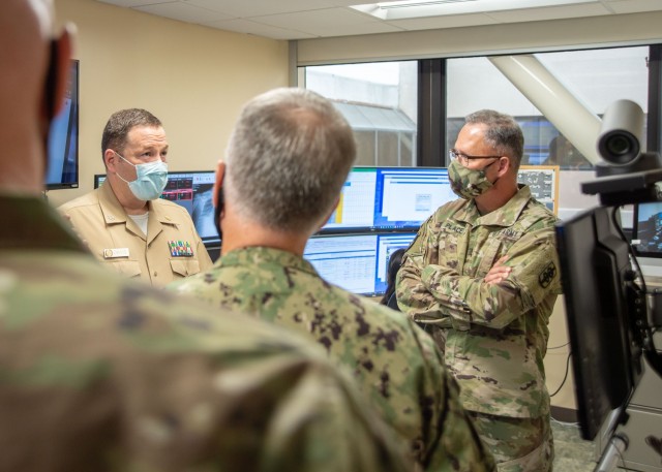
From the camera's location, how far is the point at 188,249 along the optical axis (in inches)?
96.1

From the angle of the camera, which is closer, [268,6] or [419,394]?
[419,394]

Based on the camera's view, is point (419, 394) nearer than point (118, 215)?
Yes

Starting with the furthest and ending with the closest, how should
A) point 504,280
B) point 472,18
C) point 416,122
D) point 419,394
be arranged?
point 416,122, point 472,18, point 504,280, point 419,394

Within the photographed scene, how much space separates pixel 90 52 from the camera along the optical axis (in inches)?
152

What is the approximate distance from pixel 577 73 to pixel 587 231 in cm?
358

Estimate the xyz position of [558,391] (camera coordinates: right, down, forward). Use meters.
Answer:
(1.32, 0.91, 4.13)

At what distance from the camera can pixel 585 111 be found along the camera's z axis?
13.6 ft

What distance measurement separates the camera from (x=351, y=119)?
521 centimetres

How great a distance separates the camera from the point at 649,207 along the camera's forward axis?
354 cm

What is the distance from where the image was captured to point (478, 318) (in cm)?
220

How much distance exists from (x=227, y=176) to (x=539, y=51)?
352cm

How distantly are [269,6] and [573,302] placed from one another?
10.3ft

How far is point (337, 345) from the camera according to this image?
41.8 inches

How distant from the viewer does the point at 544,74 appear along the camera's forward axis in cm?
430

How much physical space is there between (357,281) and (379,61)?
1910 mm

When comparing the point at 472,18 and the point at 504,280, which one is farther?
the point at 472,18

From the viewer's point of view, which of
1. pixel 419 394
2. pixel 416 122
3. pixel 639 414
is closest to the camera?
pixel 419 394

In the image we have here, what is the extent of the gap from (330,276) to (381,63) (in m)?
2.05

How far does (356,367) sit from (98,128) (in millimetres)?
3255

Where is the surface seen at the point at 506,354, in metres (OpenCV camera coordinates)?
(0.55, 0.37, 2.23)

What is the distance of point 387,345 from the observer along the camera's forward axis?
1087 millimetres

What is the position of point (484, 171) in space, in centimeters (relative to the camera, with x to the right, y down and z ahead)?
(51, -21, 236)
